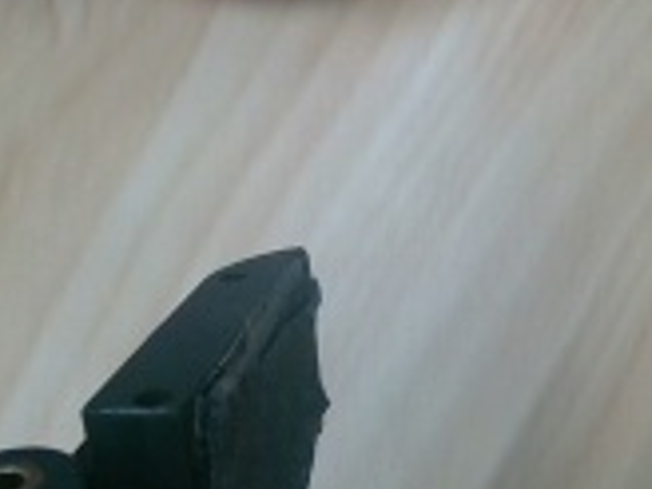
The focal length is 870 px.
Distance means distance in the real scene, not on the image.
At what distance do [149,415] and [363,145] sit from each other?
108mm

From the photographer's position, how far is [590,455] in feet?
0.421

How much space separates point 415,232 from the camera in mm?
158

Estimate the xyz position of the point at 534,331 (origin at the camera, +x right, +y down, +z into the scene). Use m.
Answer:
(0.035, 0.015, 0.142)

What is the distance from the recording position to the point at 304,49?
7.38 inches

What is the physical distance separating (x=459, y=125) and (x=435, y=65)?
0.054 ft

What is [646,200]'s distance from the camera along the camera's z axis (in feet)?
0.490

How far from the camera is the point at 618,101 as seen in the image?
6.39 inches

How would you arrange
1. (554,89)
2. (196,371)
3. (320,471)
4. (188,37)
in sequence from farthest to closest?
1. (188,37)
2. (554,89)
3. (320,471)
4. (196,371)

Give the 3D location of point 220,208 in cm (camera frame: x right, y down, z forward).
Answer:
(-1.9, -0.6, 17.1)

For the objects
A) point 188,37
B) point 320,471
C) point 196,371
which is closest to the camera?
point 196,371

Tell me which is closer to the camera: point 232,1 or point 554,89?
point 554,89

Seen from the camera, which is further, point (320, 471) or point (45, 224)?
point (45, 224)

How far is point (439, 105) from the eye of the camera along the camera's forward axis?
17.2 centimetres

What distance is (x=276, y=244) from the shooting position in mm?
164

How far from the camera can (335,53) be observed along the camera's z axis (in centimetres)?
18.5

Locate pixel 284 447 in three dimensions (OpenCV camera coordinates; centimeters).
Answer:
(-0.4, 2.0, 8.7)

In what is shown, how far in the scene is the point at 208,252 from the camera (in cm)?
16.6

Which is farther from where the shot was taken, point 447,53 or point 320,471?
point 447,53

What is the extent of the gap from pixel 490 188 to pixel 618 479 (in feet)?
0.194

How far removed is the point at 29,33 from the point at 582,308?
0.445ft

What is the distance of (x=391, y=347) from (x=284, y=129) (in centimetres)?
5.4
